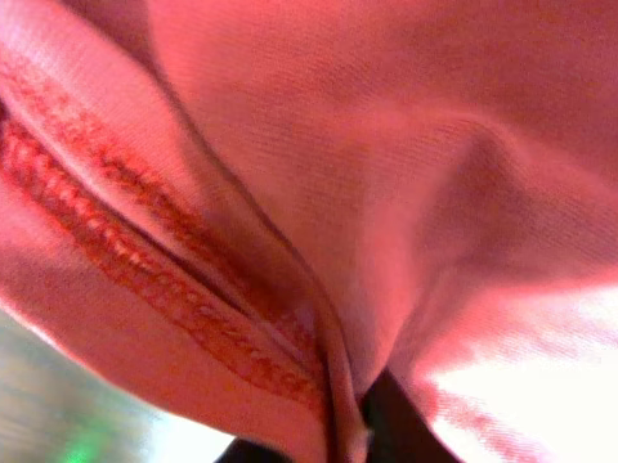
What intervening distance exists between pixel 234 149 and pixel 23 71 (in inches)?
1.52

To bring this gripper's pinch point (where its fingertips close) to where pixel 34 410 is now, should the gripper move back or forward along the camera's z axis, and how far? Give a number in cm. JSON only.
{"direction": "forward", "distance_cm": 3.1}

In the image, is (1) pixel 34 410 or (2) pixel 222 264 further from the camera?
(1) pixel 34 410

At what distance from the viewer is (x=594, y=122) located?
7.3 cm

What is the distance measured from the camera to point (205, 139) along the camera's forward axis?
8.1 centimetres

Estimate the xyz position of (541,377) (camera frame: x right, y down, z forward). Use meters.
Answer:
(0.060, 0.038, 0.104)

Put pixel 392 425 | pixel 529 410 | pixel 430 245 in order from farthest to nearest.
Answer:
pixel 529 410, pixel 430 245, pixel 392 425

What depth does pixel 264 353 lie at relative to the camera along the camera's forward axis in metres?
0.09

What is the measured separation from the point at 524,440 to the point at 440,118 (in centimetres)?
9.9

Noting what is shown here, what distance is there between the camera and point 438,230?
3.42 inches

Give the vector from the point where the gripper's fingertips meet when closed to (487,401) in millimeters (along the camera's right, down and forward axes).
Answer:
(43, 12, 14)

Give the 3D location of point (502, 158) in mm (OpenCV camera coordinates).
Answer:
(37, -14, 77)

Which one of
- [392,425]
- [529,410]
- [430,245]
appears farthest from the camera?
[529,410]

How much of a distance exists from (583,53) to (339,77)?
41 millimetres

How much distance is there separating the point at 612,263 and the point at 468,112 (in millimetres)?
47

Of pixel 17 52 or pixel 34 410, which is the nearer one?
pixel 17 52

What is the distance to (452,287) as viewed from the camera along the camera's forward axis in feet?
0.31

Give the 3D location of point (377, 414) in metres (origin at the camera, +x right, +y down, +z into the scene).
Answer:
(0.013, 0.033, 0.075)

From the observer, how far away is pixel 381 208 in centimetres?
8.3

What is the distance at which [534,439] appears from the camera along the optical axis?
0.12 meters

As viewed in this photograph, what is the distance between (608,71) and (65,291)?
110mm

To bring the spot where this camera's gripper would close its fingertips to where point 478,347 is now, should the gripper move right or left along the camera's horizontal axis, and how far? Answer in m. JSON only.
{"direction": "right", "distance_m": 0.036}

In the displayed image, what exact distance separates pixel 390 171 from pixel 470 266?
0.03 meters

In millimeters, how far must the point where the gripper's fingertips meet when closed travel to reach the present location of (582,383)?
68

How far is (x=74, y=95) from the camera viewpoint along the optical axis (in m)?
0.08

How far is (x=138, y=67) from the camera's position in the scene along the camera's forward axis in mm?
75
